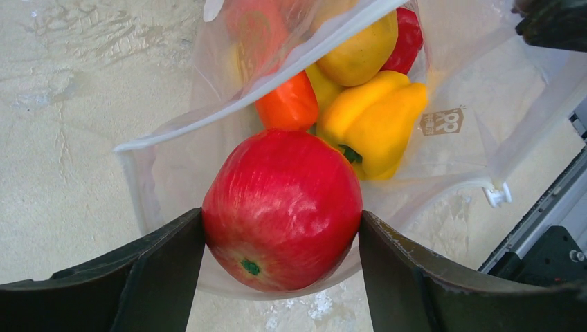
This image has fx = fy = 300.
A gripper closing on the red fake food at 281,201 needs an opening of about 6.6 cm.
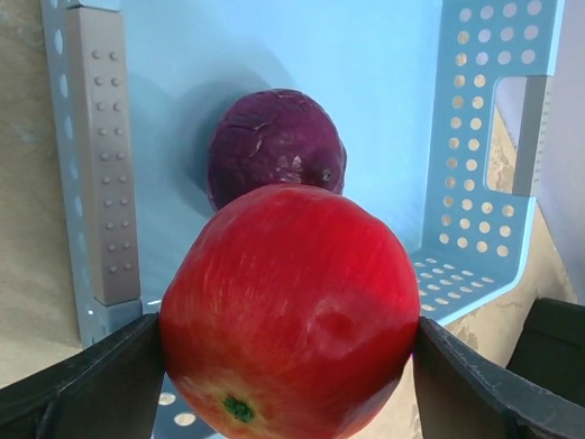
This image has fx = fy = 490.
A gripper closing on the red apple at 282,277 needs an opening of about 6.7 cm.
